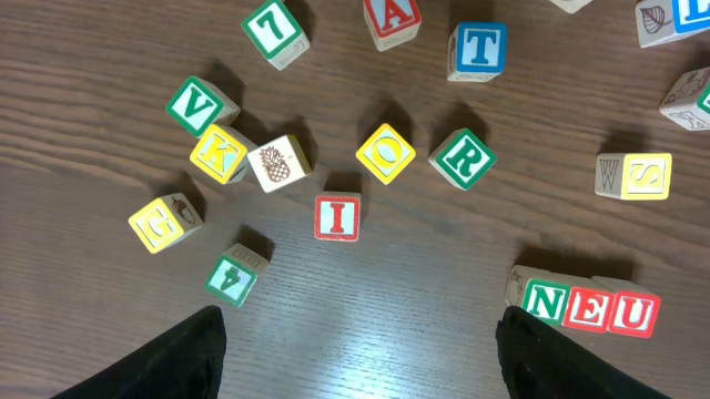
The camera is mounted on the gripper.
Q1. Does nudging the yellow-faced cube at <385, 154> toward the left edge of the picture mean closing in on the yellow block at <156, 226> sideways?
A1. yes

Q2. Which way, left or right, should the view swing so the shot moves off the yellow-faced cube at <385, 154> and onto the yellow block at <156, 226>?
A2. left

